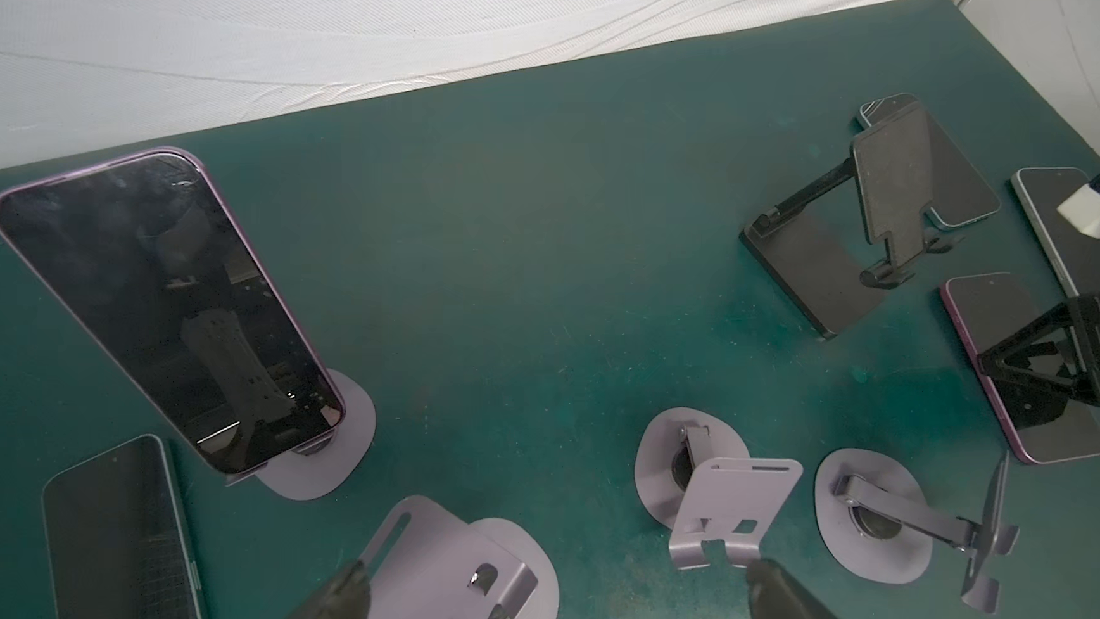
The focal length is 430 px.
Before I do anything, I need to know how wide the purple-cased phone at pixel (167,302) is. I'd put it at 3.0 inches.
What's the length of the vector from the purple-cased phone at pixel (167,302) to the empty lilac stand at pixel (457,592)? Approximately 7.1 inches.
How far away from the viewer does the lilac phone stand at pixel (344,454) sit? About 11.8 inches from the camera.
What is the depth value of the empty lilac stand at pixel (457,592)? Estimated at 7.9 inches.
